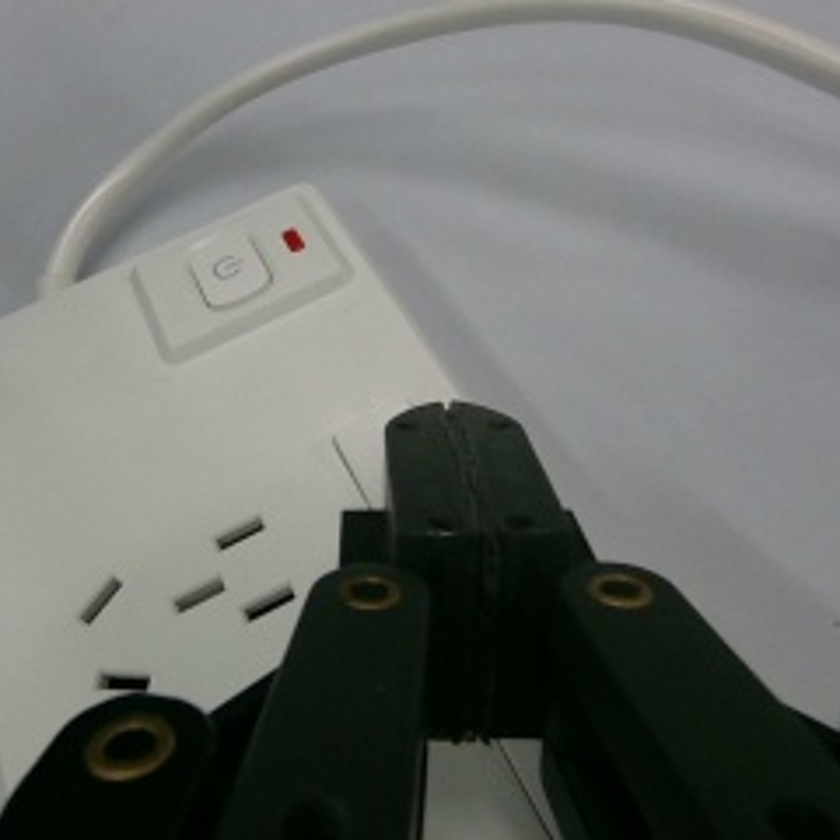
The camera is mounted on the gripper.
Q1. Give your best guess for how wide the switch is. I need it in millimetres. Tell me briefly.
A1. Measured across, the switch comes to 13 mm.

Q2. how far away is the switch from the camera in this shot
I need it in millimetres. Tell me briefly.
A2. The camera is separated from the switch by 143 mm.

